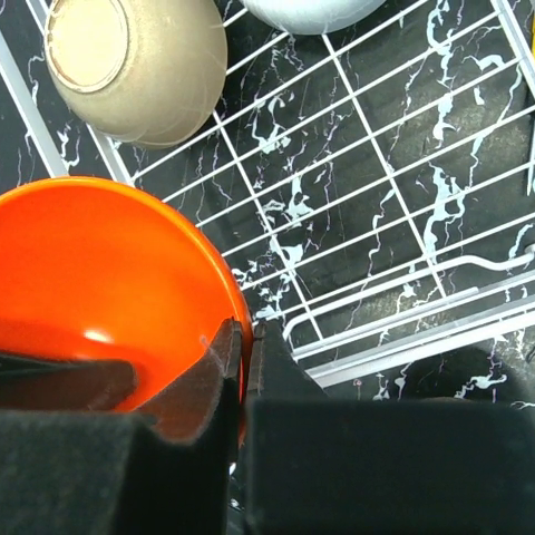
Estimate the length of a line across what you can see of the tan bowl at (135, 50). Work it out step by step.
Real span: about 10.0 cm
Edge pixels: (52, 74), (224, 74)
Apparent span = 224 - 52 = 172 px
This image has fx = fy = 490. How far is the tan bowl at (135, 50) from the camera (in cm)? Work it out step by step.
Distance = focal length * real span / apparent span = 490 * 10.0 / 172 = 28.5 cm
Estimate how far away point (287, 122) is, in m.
0.345
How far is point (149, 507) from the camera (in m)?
0.041
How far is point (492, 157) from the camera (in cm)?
30.2
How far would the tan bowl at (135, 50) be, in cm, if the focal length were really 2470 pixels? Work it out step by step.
Distance = focal length * real span / apparent span = 2470 * 10.0 / 172 = 143.6 cm
